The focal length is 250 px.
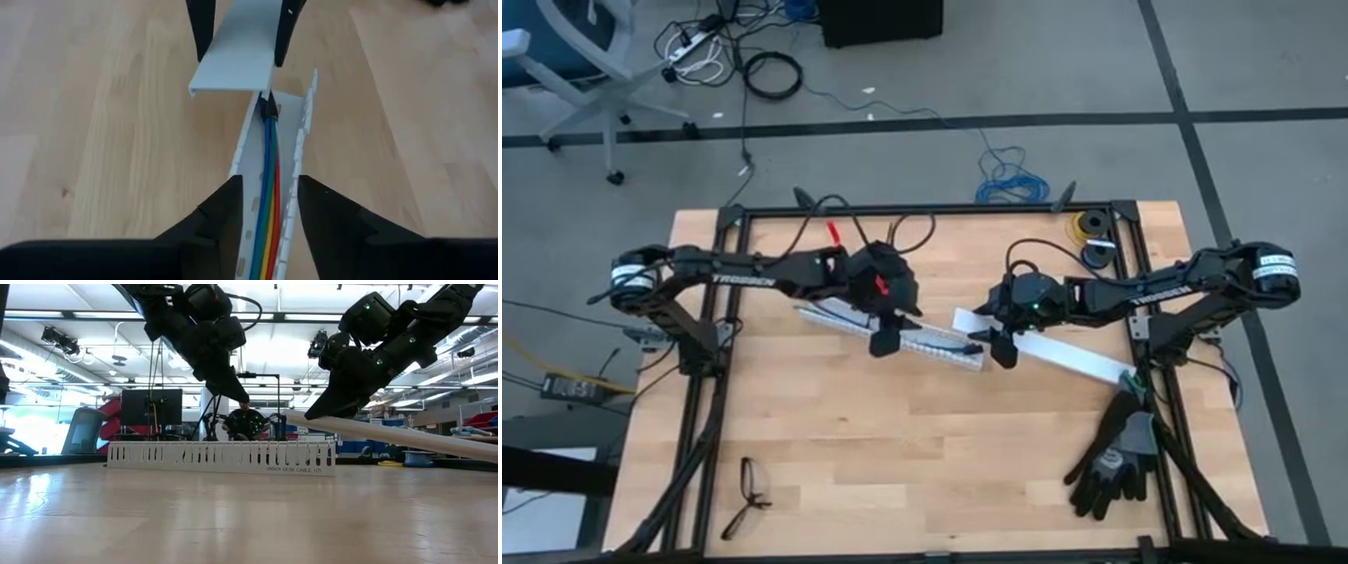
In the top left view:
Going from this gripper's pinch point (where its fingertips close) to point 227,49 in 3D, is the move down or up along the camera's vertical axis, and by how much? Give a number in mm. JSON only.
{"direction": "up", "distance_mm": 87}

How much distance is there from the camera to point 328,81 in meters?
0.276

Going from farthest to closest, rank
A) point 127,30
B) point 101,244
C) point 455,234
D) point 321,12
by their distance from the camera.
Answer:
point 321,12 → point 127,30 → point 455,234 → point 101,244

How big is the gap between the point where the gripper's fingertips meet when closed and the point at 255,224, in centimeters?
11.0

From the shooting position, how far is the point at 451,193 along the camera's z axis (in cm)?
23.5

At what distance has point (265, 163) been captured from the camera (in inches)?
8.77

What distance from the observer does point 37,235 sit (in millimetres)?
193

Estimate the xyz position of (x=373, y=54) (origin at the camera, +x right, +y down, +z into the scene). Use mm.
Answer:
(147, -104, 298)

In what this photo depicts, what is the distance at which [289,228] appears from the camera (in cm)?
20.7

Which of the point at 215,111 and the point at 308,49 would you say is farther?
the point at 308,49

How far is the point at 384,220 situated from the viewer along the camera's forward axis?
0.067 meters

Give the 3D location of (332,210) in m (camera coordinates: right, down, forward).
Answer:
(0.024, 0.020, 0.073)

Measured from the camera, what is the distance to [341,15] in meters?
0.321

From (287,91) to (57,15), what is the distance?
0.275 m

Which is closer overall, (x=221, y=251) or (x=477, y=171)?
(x=221, y=251)

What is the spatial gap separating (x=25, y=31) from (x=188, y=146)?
0.746 feet

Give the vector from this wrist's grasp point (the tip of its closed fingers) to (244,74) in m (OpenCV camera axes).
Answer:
(-0.015, -0.065, 0.062)

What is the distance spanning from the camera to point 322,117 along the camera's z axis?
257 mm

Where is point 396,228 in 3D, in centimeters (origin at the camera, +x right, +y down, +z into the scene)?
(3.7, 2.2, 6.3)

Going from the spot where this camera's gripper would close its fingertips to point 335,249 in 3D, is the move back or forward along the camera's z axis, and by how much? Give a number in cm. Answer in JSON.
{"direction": "back", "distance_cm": 3.8}

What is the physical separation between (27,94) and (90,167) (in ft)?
0.345

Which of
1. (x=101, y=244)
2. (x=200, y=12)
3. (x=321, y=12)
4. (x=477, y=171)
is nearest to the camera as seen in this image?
(x=101, y=244)

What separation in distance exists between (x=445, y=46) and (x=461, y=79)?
0.052 metres

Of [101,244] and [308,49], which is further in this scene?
[308,49]

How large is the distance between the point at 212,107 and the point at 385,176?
0.179m

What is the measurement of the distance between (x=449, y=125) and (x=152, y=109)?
30.9cm

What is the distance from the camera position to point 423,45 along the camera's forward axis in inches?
12.27
